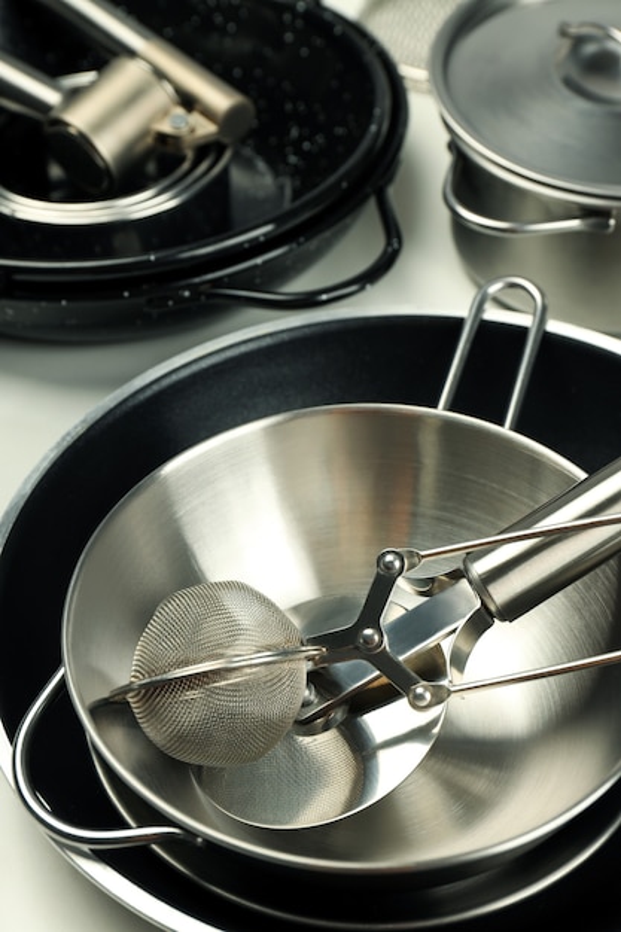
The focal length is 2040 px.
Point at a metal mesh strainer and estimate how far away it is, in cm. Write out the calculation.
Position in the image: (218, 694)
Edges: (210, 765), (224, 581)
Apparent size = √((224 - 210)² + (765 - 581)²) = 185 px
True size ≈ 5.3 cm
Depth = focal length · true size / apparent size = 2040 · 5.3 / 185 = 58.4 cm
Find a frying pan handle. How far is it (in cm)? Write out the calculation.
Position in the image: (329, 289)
Edges: (210, 297), (401, 238)
Apparent size = √((401 - 210)² + (297 - 238)²) = 200 px
True size ≈ 7.2 cm
Depth = focal length · true size / apparent size = 2040 · 7.2 / 200 = 73.4 cm
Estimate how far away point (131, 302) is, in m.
0.731
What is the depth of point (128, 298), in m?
0.729
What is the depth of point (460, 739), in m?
0.612
